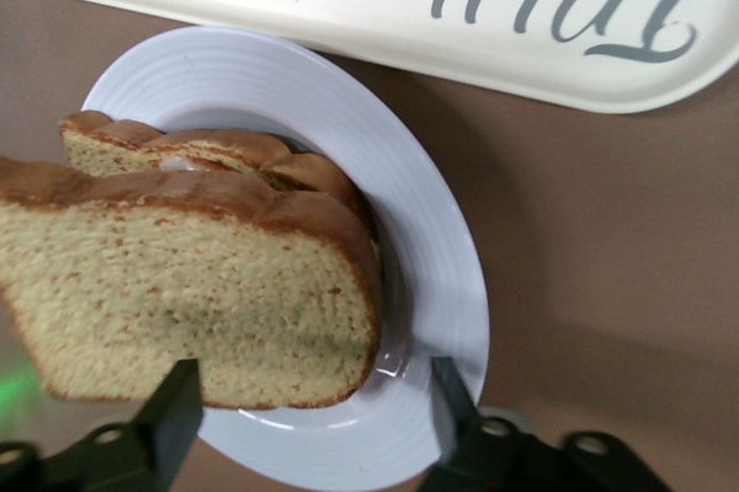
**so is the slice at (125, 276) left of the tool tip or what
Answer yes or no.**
Yes

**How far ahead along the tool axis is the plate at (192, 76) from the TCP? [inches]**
Along the tool axis, the plate at (192, 76) sits beyond the tool tip by 1.3 inches.

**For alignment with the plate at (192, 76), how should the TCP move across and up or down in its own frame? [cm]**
In the gripper's own frame, pointing the fingers straight at the plate at (192, 76) calls for a shift of 4.9 centimetres left and 10.4 centimetres up.

